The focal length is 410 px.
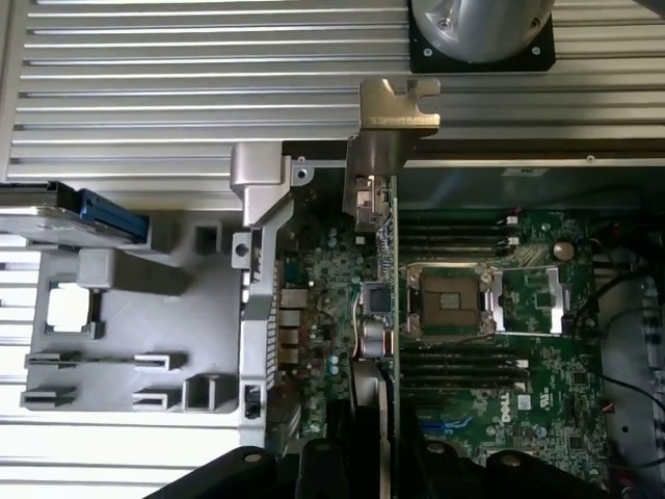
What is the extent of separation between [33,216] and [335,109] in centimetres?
30.4

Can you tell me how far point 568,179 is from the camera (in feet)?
0.995

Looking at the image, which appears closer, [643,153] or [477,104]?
[643,153]

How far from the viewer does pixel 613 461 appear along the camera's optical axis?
37.8 centimetres

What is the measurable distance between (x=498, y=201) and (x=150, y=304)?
1.193ft

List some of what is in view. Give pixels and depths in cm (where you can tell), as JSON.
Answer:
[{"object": "motherboard", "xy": [499, 364], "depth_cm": 38.4}, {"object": "gpu", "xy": [388, 282]}, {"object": "processor socket", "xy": [448, 301], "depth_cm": 39.9}]

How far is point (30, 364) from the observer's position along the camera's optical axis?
0.395 metres

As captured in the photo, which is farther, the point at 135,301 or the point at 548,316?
the point at 135,301

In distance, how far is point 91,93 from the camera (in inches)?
18.63

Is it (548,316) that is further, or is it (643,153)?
(548,316)

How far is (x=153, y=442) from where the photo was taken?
0.407 metres

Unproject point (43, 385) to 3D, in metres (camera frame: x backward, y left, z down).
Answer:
(-0.416, 0.297, 0.135)

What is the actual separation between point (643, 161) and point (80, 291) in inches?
19.50

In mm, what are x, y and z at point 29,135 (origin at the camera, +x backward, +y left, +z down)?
(-468, 349, -137)

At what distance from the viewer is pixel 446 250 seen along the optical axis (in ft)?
1.331

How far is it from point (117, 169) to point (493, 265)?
41.7 centimetres

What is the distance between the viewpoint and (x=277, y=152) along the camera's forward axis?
269mm

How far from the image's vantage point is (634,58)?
449 mm
